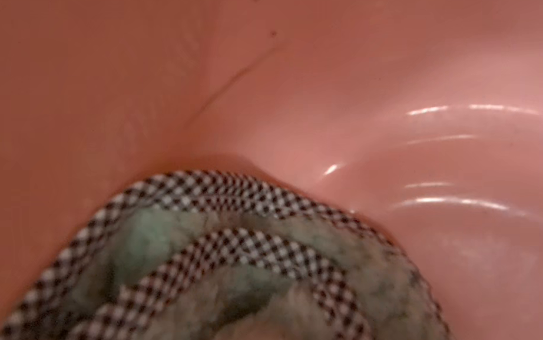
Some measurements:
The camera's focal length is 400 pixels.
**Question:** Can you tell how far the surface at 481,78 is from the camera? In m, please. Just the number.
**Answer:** 0.086

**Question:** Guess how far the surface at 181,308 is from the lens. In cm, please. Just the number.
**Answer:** 7.8

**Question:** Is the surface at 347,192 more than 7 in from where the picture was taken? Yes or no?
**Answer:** No

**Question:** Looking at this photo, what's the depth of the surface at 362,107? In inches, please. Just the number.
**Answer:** 3.5

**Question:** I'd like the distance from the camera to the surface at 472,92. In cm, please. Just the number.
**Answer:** 8.8

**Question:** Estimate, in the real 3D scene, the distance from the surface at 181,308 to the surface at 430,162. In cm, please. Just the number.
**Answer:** 6.2

